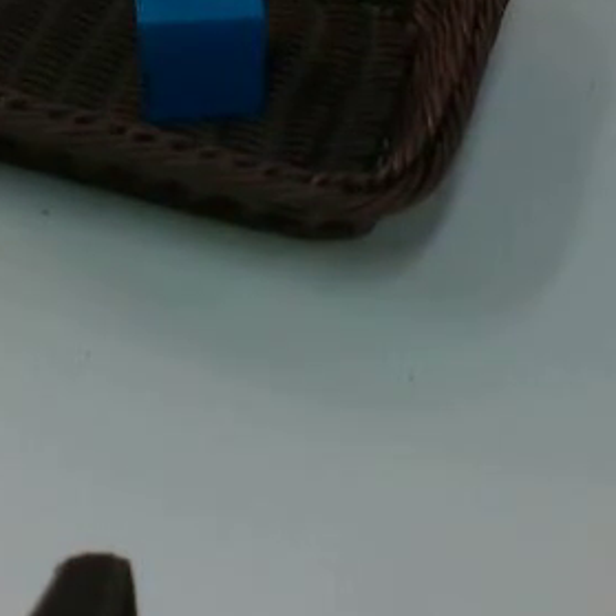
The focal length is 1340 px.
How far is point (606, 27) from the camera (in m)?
0.603
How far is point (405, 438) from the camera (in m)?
0.457
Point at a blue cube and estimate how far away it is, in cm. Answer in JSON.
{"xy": [202, 14], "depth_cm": 51.1}
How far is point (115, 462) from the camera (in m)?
0.450
